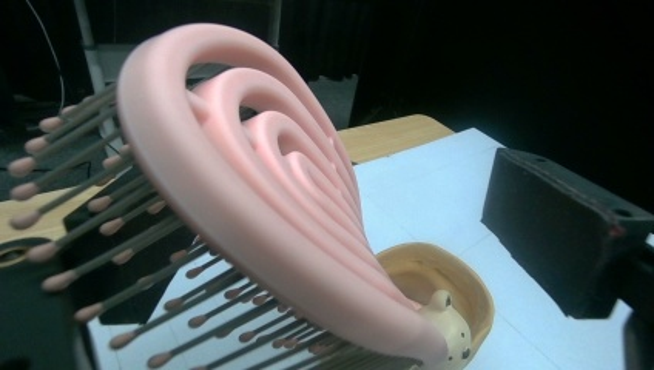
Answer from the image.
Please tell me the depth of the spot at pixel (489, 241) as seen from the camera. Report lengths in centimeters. 33.2 cm
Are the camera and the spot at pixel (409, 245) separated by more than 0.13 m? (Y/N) Y
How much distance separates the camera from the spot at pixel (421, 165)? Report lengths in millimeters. 418 mm
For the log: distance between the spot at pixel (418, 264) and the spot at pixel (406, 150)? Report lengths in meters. 0.268 m
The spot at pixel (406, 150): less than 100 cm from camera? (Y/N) Y
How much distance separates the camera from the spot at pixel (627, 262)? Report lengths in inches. 2.5 in
